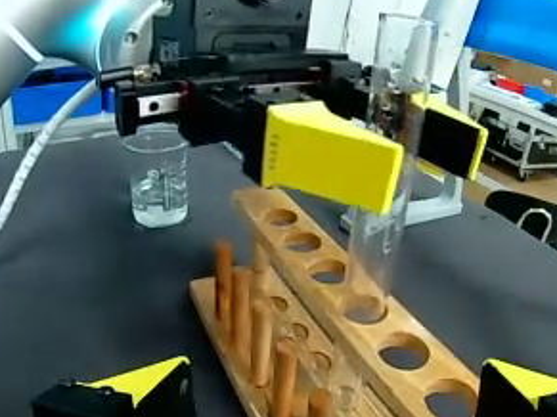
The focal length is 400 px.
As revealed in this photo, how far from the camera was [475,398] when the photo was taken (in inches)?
5.11

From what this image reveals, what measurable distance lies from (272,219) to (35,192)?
0.366 m

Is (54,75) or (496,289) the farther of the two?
(54,75)

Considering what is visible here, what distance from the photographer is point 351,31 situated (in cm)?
252.5

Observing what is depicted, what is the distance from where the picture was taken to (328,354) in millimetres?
239

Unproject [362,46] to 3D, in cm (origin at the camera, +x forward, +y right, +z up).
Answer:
(261.6, 55.7, 113.5)

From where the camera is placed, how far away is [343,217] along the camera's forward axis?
0.410m

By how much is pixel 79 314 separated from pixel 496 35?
39.3cm

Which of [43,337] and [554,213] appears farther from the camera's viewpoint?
[554,213]

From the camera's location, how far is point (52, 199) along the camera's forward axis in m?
0.433

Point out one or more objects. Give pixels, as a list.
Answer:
- small beaker (157, 184)

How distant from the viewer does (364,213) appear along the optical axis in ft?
0.501

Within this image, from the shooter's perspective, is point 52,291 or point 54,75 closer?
point 52,291

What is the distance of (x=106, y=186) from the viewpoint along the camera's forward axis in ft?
1.551

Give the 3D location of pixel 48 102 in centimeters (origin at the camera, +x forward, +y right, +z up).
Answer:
(143.3, -96.1, 43.5)

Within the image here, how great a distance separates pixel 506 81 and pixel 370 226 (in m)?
2.210

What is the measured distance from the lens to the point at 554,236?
0.997 metres

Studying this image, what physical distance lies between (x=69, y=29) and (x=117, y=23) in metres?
0.043
